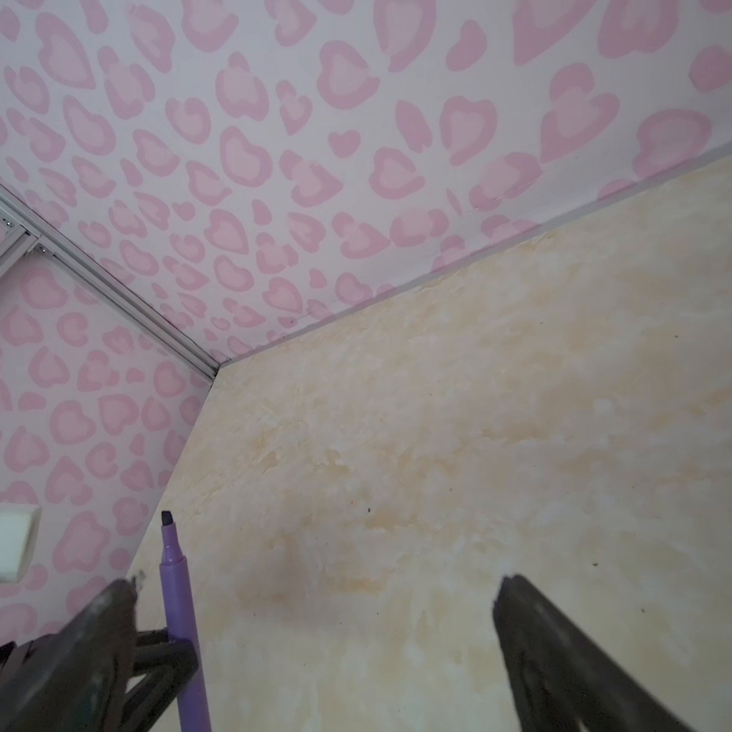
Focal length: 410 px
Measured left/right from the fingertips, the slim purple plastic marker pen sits 76 mm to the left.
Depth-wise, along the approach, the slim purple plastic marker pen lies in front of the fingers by 94 mm.
